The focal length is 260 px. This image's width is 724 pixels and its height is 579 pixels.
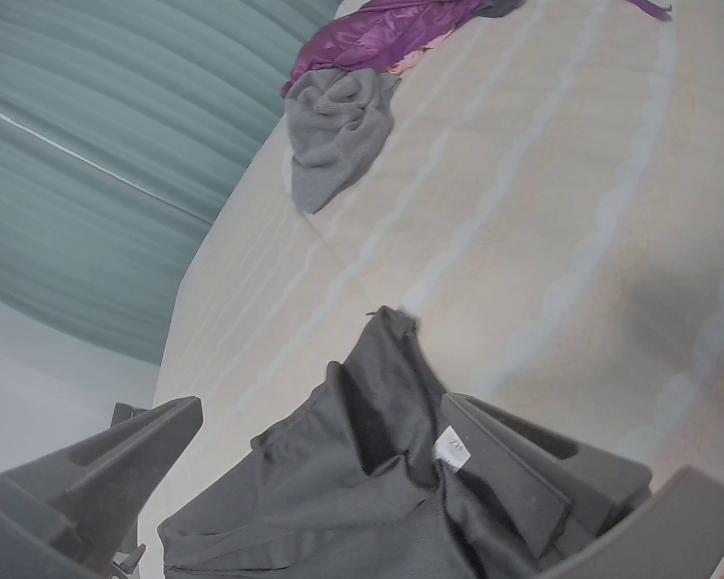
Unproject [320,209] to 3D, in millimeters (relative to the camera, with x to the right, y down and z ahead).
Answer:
(-55, -107, 342)

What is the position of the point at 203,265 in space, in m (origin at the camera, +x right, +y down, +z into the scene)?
(-0.615, -0.089, 0.905)

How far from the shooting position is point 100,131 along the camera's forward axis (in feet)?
2.737

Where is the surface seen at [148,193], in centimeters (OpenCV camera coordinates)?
(-124.8, -56.5, 117.4)

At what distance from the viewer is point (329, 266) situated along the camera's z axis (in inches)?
11.03

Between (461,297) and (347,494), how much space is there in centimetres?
14.3

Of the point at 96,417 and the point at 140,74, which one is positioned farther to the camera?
the point at 96,417

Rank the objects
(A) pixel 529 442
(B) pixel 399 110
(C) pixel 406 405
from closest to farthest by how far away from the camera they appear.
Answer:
(A) pixel 529 442
(C) pixel 406 405
(B) pixel 399 110

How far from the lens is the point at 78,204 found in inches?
38.82

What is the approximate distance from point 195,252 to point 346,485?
179.3 centimetres

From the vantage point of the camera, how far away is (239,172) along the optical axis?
4.419 feet

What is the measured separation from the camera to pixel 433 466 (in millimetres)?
129

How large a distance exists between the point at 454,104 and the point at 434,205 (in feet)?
0.415

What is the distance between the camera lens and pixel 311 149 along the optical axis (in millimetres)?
305

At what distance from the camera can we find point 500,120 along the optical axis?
18.3cm

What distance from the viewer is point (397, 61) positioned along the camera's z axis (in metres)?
0.329

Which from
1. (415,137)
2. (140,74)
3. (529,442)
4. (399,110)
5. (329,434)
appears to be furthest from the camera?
(140,74)

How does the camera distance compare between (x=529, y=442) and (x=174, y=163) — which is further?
(x=174, y=163)

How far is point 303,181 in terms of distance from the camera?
1.120 ft

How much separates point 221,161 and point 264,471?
1564mm

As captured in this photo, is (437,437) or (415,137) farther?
(415,137)

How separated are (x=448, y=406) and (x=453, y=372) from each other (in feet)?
0.210

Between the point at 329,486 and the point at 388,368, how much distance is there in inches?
3.60
